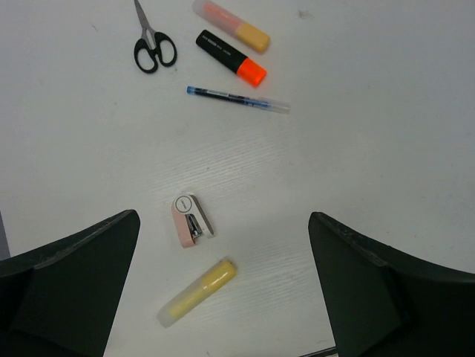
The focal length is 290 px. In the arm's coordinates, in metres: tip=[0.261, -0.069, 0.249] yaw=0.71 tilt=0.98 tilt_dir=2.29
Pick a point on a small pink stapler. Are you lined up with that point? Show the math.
Small pink stapler: pixel (191, 220)
Where the gripper would land if lowered straight down: (233, 213)
Gap right in the picture ≈ -0.053 m
Gap up in the picture ≈ -0.010 m
Picture right, in the arm's axes = (cos(yaw), sin(yaw)) = (cos(0.71), sin(0.71)) = (0.758, 0.652)
Picture up, in the arm's axes = (-sin(yaw), cos(yaw)) = (-0.652, 0.758)
Move = gap right × picture right + gap up × picture up = -0.053 × (0.758, 0.652) + (-0.010) × (-0.652, 0.758) = (-0.034, -0.042) m
New position = tip + move = (0.261, -0.069) + (-0.034, -0.042) = (0.227, -0.111) m
Length of the move = √((-0.034)² + (-0.042)²) = 0.054 m
Lined up (within 0.02 m)? 0.054 ≥ 0.02, so no
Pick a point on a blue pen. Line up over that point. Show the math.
Blue pen: pixel (237, 99)
Where the gripper would land if lowered straight down: (233, 213)
Gap right in the picture ≈ 0.004 m
Gap up in the picture ≈ 0.152 m
Picture right, in the arm's axes = (cos(yaw), sin(yaw)) = (cos(0.71), sin(0.71)) = (0.758, 0.652)
Picture up, in the arm's axes = (-sin(yaw), cos(yaw)) = (-0.652, 0.758)
Move = gap right × picture right + gap up × picture up = 0.004 × (0.758, 0.652) + 0.152 × (-0.652, 0.758) = (-0.096, 0.118) m
New position = tip + move = (0.261, -0.069) + (-0.096, 0.118) = (0.165, 0.049) m
Length of the move = √((-0.096)² + 0.118²) = 0.152 m
Lined up to begin with (within 0.02 m)? 0.152 ≥ 0.02, so no
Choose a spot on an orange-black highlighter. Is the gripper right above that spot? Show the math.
Orange-black highlighter: pixel (231, 59)
Where the gripper would land if lowered straight down: (233, 213)
Gap right in the picture ≈ -0.003 m
Gap up in the picture ≈ 0.203 m
Picture right, in the arm's axes = (cos(yaw), sin(yaw)) = (cos(0.71), sin(0.71)) = (0.758, 0.652)
Picture up, in the arm's axes = (-sin(yaw), cos(yaw)) = (-0.652, 0.758)
Move = gap right × picture right + gap up × picture up = -0.003 × (0.758, 0.652) + 0.203 × (-0.652, 0.758) = (-0.135, 0.152) m
New position = tip + move = (0.261, -0.069) + (-0.135, 0.152) = (0.126, 0.083) m
Length of the move = √((-0.135)² + 0.152²) = 0.203 m
Lined up (within 0.02 m)? 0.203 ≥ 0.02, so no
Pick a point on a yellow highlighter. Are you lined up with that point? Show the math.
Yellow highlighter: pixel (197, 292)
Where the gripper would land if lowered straight down: (233, 213)
Gap right in the picture ≈ -0.046 m
Gap up in the picture ≈ -0.101 m
Picture right, in the arm's axes = (cos(yaw), sin(yaw)) = (cos(0.71), sin(0.71)) = (0.758, 0.652)
Picture up, in the arm's axes = (-sin(yaw), cos(yaw)) = (-0.652, 0.758)
Move = gap right × picture right + gap up × picture up = -0.046 × (0.758, 0.652) + (-0.101) × (-0.652, 0.758) = (0.031, -0.107) m
New position = tip + move = (0.261, -0.069) + (0.031, -0.107) = (0.292, -0.176) m
Length of the move = √(0.031² + (-0.107)²) = 0.111 m
Lined up (within 0.02 m)? 0.111 ≥ 0.02, so no
